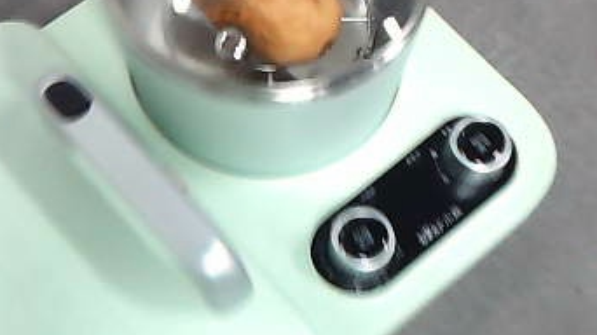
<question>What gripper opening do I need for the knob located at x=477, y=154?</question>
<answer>roughly 0.038 m</answer>
